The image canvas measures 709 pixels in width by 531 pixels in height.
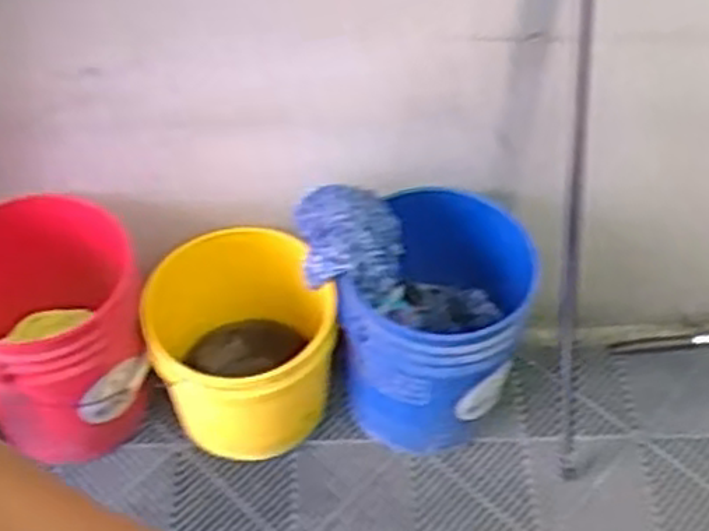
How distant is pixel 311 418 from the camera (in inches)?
65.00

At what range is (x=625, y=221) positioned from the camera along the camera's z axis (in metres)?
1.665

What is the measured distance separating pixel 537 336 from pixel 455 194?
461 millimetres

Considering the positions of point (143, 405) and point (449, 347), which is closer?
point (449, 347)

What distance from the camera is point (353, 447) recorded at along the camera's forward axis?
170.6cm

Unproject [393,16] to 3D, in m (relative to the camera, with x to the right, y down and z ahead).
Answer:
(0.057, -0.361, 1.382)

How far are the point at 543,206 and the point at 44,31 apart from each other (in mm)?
828

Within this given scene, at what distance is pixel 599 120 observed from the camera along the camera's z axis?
1504 mm

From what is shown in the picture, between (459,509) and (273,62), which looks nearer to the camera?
(273,62)

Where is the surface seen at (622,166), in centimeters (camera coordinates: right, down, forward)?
(44.3, -16.3, 157.7)

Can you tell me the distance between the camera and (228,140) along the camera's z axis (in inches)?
63.40

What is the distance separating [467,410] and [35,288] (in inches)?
31.15

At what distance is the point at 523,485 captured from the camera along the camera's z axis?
164.9 centimetres

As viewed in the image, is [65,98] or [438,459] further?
[438,459]

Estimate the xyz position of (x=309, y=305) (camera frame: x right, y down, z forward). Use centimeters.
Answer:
(-8.2, 7.3, 175.2)

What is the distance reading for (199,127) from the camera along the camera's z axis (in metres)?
1.587

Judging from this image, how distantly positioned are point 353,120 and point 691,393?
79.7cm

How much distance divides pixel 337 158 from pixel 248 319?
1.202ft

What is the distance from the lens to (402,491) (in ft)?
5.393

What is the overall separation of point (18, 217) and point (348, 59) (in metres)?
0.632

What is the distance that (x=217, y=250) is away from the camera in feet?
5.535
